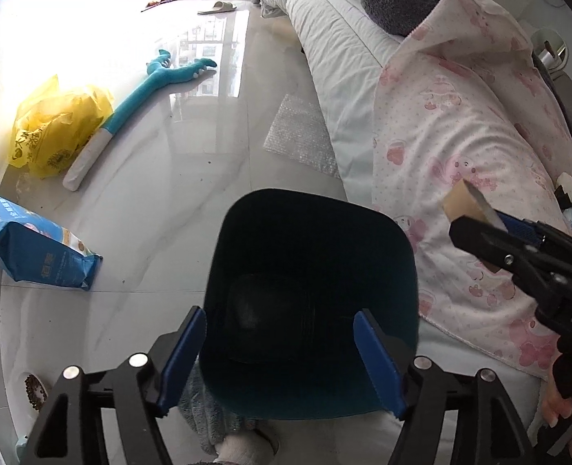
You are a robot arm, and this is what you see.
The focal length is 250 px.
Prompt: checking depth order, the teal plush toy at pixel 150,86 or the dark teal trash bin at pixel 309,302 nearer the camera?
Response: The dark teal trash bin, by the look of it.

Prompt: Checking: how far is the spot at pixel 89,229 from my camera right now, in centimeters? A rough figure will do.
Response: I'd say 44 cm.

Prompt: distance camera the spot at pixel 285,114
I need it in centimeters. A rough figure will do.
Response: Somewhere near 71 cm.

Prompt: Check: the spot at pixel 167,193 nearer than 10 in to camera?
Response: no

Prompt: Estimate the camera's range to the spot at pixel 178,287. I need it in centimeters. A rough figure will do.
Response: I'd estimate 46 cm.

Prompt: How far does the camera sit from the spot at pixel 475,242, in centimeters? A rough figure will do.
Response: Around 10 cm.

